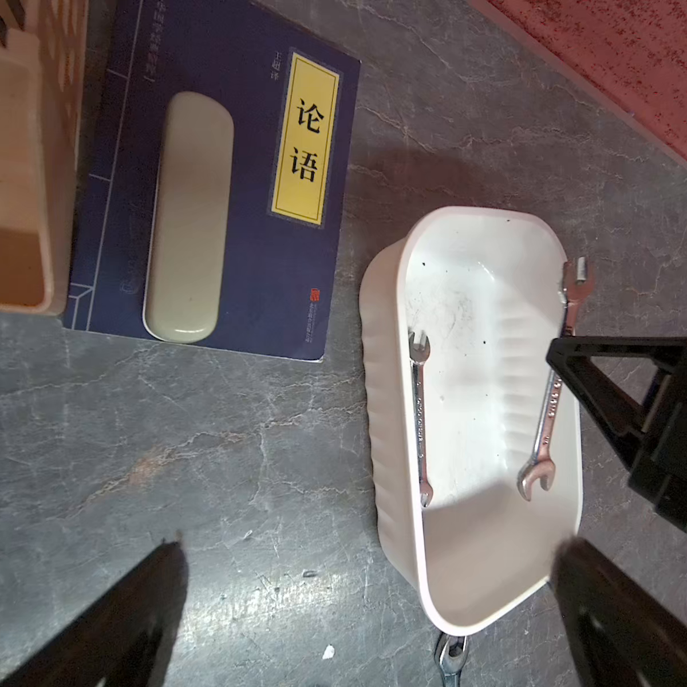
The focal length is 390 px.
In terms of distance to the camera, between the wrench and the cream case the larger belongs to the wrench.
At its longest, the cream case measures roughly 10.6 cm.
